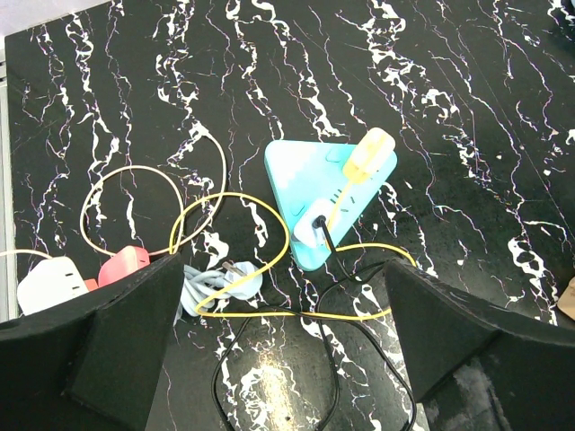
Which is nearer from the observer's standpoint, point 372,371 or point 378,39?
point 372,371

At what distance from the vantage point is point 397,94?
412mm

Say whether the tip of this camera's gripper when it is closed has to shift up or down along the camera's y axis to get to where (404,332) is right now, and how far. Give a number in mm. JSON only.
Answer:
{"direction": "down", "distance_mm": 22}

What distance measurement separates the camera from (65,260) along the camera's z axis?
0.292 metres

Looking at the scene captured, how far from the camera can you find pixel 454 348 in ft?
0.295

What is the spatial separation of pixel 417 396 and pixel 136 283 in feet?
0.320

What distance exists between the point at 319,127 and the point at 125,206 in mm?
247

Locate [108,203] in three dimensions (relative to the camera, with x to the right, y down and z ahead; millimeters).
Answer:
(-216, -18, 416)

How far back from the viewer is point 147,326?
0.111 m

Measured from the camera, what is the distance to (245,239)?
384mm

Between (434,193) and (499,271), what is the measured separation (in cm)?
10.0

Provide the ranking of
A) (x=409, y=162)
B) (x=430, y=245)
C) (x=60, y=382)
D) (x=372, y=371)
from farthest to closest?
(x=409, y=162)
(x=430, y=245)
(x=372, y=371)
(x=60, y=382)

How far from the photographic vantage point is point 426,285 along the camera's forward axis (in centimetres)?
10.9

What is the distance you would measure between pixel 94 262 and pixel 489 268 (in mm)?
424

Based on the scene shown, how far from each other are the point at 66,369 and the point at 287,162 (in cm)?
29.5

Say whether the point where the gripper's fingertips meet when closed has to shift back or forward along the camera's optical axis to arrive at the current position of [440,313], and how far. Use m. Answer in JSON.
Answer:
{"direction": "back", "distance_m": 0.051}

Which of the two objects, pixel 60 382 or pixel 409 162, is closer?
pixel 60 382

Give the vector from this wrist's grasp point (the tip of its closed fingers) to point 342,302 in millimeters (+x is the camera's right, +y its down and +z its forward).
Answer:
(56, 65, 204)

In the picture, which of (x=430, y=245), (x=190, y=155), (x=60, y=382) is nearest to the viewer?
(x=60, y=382)

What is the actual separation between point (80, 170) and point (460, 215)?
0.449m

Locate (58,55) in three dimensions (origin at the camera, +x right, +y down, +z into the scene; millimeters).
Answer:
(-328, -233, 494)

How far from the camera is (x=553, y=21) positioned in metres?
0.414

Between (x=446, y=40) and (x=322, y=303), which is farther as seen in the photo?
(x=446, y=40)

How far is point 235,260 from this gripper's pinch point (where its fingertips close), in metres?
0.236

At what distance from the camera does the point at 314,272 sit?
1.197ft

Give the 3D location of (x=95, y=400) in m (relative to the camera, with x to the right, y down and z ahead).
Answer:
(-0.045, 0.043, 0.082)

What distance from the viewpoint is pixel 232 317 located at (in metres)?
0.362
